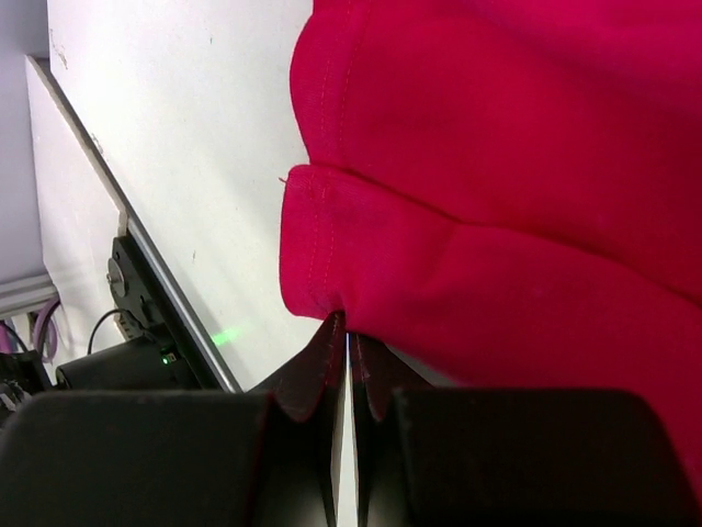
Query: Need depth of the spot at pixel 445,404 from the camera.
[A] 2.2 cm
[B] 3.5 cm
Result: B
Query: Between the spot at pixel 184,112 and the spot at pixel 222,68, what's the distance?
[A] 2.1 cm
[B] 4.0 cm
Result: B
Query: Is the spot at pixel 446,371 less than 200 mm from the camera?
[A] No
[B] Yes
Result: B
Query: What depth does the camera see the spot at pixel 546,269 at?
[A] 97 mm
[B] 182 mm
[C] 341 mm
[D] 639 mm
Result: A
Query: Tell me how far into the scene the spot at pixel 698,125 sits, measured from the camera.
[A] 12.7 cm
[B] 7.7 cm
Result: B
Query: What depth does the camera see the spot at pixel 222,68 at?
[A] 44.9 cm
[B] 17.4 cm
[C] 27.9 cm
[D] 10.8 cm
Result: B
